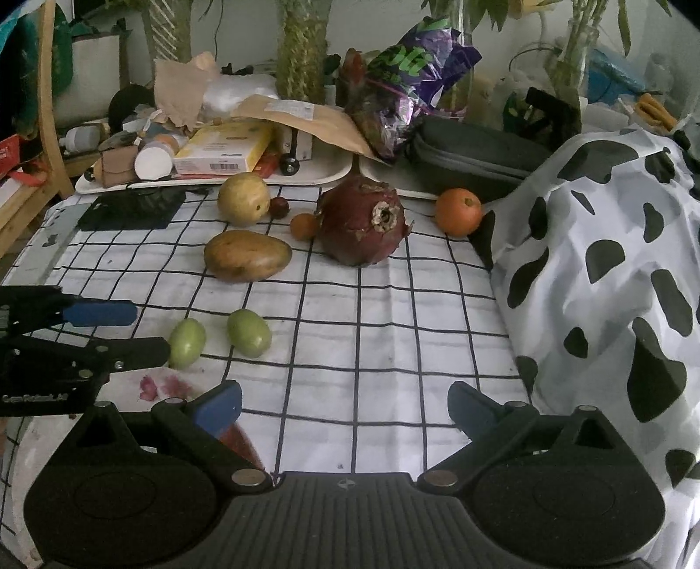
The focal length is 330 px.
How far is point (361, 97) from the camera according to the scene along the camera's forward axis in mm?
367

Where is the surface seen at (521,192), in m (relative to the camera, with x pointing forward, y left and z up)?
(0.288, -0.179, 0.115)

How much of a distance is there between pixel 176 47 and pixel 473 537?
609 millimetres

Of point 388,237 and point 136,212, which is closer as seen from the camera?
point 388,237

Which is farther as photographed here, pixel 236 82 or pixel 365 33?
pixel 365 33

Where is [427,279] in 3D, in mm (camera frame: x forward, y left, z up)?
(283, -71, 22)

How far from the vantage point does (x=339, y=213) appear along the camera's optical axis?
0.815 feet

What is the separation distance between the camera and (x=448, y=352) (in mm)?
239

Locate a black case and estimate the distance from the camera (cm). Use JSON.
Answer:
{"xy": [473, 153], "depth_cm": 30.2}

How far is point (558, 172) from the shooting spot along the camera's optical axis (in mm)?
251

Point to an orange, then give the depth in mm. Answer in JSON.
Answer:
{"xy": [457, 211], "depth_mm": 298}

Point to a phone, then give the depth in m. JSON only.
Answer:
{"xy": [135, 209], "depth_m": 0.317}

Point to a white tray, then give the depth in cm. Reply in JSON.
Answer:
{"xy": [315, 175], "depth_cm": 37.3}

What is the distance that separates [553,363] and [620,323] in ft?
0.220

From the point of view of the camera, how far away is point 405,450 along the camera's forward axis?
0.189 m

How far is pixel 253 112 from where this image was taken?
0.305 metres

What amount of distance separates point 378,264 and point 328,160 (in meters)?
0.192

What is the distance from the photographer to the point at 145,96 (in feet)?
1.930

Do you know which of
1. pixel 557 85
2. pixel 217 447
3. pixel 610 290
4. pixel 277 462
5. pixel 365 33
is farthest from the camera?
pixel 365 33

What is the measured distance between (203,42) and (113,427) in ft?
3.607

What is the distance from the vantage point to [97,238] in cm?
29.5

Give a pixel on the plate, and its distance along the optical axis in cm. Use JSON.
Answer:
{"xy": [149, 394], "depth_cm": 18.3}

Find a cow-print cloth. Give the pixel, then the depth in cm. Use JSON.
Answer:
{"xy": [613, 263], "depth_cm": 21.5}
